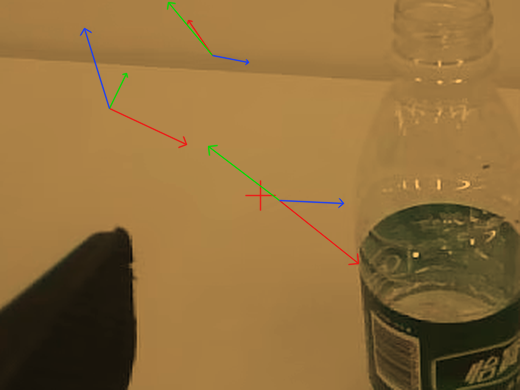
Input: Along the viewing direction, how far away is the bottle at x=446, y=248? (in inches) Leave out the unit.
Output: 9.5
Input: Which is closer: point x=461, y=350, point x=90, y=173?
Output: point x=461, y=350
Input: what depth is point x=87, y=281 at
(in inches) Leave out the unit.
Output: 4.1
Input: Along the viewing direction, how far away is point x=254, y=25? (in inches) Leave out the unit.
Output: 22.3
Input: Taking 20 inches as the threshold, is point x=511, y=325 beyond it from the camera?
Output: no
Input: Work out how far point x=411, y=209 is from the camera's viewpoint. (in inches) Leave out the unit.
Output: 9.5
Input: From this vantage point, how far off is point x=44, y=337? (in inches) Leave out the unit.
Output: 3.7
